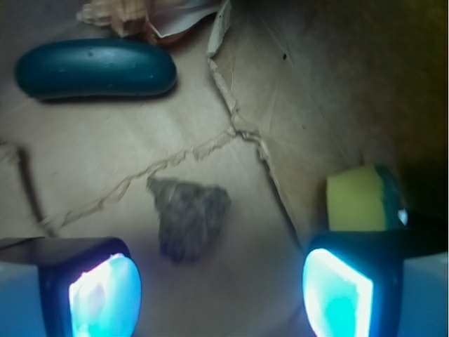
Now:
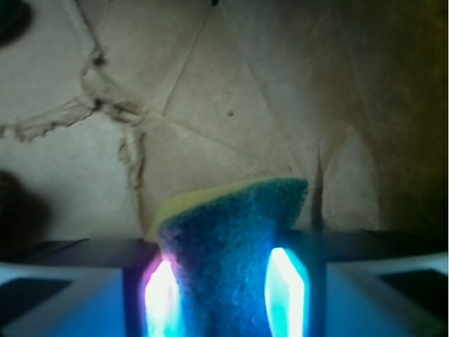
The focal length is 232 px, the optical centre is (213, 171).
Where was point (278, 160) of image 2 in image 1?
[334, 151]
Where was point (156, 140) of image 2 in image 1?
[268, 149]
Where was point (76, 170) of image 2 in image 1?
[229, 172]
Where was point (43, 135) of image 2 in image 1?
[208, 154]
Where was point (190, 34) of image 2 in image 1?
[274, 81]
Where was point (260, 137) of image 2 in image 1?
[322, 139]
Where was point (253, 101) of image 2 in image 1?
[315, 117]
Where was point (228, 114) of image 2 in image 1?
[302, 127]
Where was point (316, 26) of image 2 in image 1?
[352, 70]
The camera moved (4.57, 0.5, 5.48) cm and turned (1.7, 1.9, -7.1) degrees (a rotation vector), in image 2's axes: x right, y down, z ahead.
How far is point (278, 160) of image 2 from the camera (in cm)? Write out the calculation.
In image 1: (334, 151)
Lens distortion: small
Corrected for the turn = (334, 151) rotated by (-1.7, -1.9, 7.1) degrees = (325, 173)
Parallax in x = 325 - 278 = 47 px
Pixels from centre = 325 - 213 = 112 px
Depth = (focal length * move right - pixels from centre * move ahead) / parallax = (232 * 4.57 - 112 * 5.48) / 47 = (1060.24 - 613.76) / 47 = 446.48 / 47 = 9.5 cm
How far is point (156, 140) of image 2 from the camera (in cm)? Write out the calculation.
In image 1: (268, 149)
Lens distortion: small
Corrected for the turn = (268, 149) rotated by (-1.7, -1.9, 7.1) degrees = (262, 162)
Parallax in x = 262 - 156 = 106 px
Pixels from centre = 262 - 213 = 49 px
Depth = (focal length * move right - pixels from centre * move ahead) / parallax = (232 * 4.57 - 49 * 5.48) / 106 = (1060.24 - 268.52) / 106 = 791.72 / 106 = 7.5 cm
